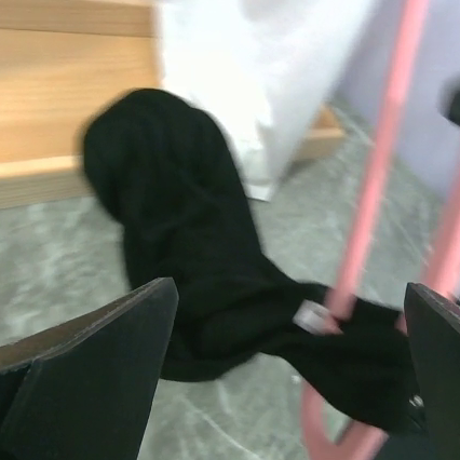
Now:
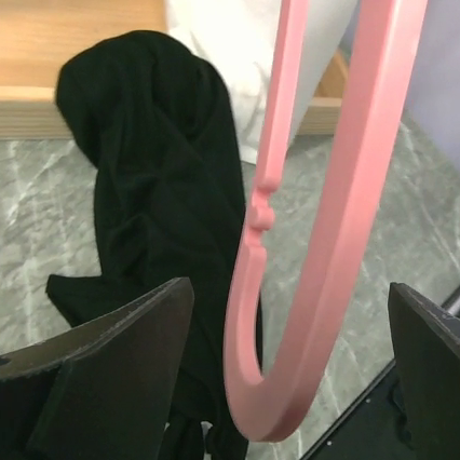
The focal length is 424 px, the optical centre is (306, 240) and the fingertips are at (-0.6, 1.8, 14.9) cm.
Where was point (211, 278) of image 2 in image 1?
[233, 312]
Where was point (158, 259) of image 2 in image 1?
[185, 302]
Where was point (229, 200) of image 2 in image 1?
[246, 238]
